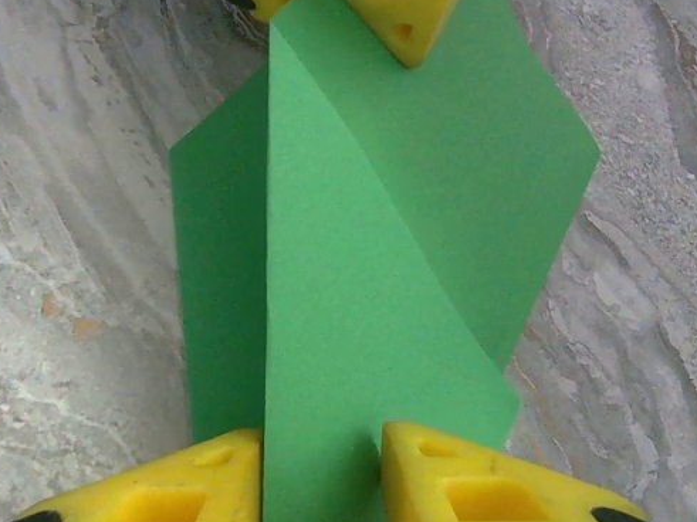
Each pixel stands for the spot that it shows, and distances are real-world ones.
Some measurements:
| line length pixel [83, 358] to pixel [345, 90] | 7.4 cm. |
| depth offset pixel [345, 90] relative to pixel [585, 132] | -7.6 cm. |
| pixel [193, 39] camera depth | 13.9 cm. |
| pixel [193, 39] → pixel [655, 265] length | 15.4 cm. |
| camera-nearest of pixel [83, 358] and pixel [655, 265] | Pixel [83, 358]. |
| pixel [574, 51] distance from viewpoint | 19.8 cm. |
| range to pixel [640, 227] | 18.2 cm. |
